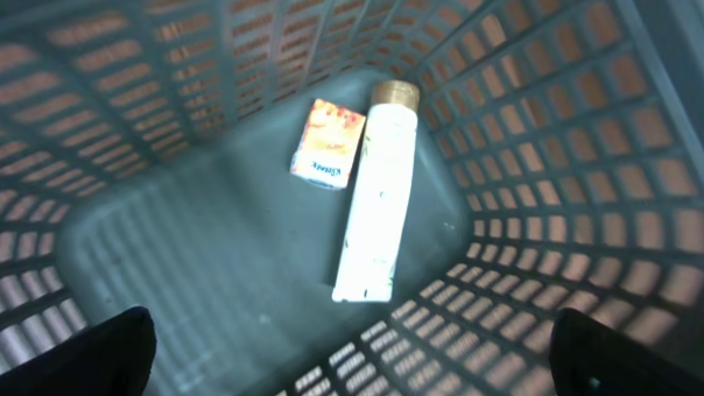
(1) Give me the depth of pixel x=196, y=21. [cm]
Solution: 17.3cm.
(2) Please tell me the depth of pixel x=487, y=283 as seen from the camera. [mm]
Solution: 337mm.
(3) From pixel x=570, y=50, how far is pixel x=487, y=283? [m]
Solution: 0.196m.
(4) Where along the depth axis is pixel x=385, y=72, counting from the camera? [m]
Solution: 0.392m.
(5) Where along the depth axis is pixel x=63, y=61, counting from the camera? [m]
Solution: 0.152m.
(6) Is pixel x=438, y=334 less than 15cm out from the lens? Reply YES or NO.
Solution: NO.
